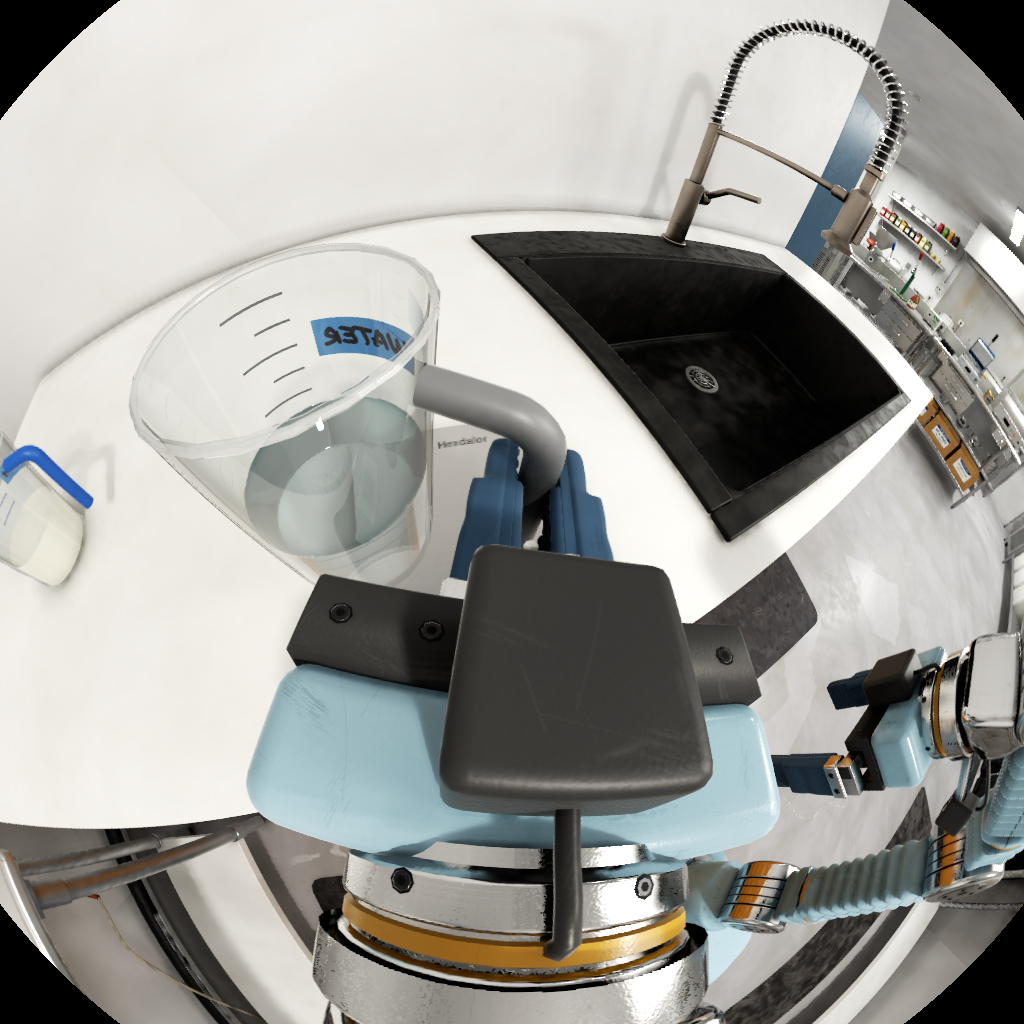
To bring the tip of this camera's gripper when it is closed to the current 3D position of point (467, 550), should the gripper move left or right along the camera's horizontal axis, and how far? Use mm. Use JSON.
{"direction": "left", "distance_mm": 19}

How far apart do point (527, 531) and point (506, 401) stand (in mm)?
66

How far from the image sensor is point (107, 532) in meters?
0.24

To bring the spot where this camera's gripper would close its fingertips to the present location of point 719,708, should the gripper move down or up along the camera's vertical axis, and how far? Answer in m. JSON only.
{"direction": "down", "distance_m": 0.054}

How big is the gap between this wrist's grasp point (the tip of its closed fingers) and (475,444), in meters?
0.16

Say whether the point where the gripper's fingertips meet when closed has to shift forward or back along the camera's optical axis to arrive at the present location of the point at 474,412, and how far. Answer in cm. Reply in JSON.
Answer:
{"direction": "back", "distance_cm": 5.2}

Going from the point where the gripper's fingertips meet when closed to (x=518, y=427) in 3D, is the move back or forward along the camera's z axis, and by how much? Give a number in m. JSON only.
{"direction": "back", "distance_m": 0.051}

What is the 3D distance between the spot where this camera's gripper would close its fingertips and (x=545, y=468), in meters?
0.04

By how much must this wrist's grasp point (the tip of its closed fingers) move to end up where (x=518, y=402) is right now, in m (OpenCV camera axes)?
(-0.006, -0.014, -0.052)

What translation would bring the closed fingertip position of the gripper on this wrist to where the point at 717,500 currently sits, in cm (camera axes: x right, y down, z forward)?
(18.4, 0.5, 17.0)

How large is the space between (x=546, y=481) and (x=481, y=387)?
3.7 cm

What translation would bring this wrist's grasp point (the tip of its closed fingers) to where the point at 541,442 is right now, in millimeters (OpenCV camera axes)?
(0, -4, -48)

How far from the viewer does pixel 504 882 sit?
32 mm

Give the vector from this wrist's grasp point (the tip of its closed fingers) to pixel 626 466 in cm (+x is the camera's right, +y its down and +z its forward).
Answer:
(9.6, -2.6, 18.5)

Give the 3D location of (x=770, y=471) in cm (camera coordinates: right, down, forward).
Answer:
(53.3, -8.4, 67.7)

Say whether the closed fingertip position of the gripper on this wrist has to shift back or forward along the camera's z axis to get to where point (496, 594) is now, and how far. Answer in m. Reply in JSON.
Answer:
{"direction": "back", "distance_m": 0.108}

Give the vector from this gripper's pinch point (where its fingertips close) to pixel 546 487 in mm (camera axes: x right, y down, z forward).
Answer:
(3, 8, -29)

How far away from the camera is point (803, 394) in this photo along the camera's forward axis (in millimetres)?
852

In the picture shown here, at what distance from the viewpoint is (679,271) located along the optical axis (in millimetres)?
657
